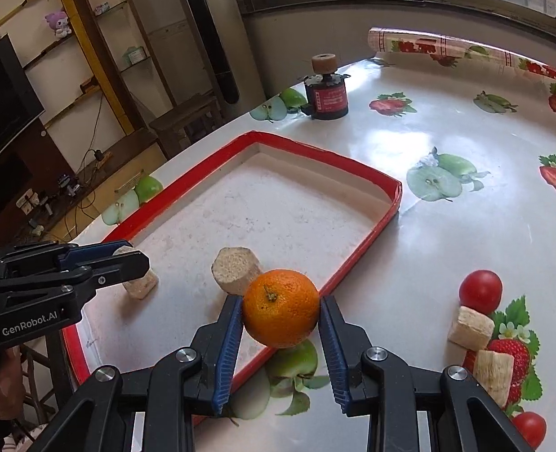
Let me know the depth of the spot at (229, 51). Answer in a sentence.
The spot at (229, 51) lies at roughly 159.2 cm from the camera.

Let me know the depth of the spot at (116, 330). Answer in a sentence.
The spot at (116, 330) lies at roughly 20.9 cm from the camera.

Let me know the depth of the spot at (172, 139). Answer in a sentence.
The spot at (172, 139) lies at roughly 150.3 cm from the camera.

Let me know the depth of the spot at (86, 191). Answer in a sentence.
The spot at (86, 191) lies at roughly 140.5 cm from the camera.

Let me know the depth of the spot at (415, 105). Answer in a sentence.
The spot at (415, 105) lies at roughly 35.4 cm from the camera.

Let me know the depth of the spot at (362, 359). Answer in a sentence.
The spot at (362, 359) lies at roughly 7.2 cm from the camera.

